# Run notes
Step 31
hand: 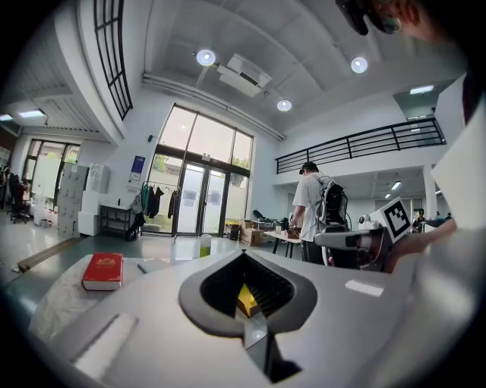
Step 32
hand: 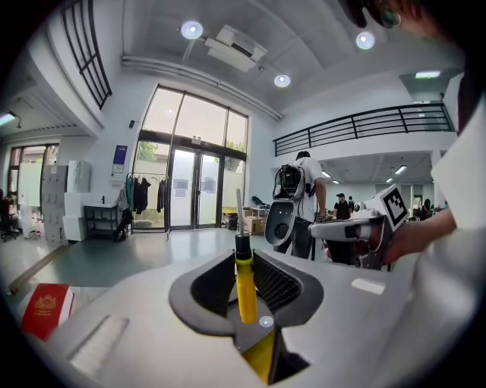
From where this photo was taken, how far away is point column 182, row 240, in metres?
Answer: From the look of it, point column 182, row 240 is 2.40 metres from the camera.
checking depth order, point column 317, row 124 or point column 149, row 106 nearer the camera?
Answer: Looking at point column 317, row 124 and point column 149, row 106, the camera sits closer to point column 149, row 106.
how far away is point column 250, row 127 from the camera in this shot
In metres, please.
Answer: Relative to the camera, point column 250, row 127 sits at a depth of 4.14 metres.
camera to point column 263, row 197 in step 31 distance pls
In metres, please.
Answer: Looking through the camera, point column 263, row 197 in step 31 is about 4.71 metres away.
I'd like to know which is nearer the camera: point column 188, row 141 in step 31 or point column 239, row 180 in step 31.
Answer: In the depth comparison of point column 188, row 141 in step 31 and point column 239, row 180 in step 31, the closer one is point column 188, row 141 in step 31.
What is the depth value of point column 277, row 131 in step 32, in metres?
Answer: The distance between the lens and point column 277, row 131 in step 32 is 4.63 metres.
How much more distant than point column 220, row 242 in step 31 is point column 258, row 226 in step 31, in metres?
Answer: The front-to-back separation from point column 220, row 242 in step 31 back to point column 258, row 226 in step 31 is 0.71 metres.
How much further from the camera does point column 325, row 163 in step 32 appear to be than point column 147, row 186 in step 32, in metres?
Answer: The range offset of point column 325, row 163 in step 32 beyond point column 147, row 186 in step 32 is 1.05 metres.
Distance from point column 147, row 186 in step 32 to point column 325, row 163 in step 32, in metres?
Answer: The distance separating point column 325, row 163 in step 32 and point column 147, row 186 in step 32 is roughly 5.16 metres.
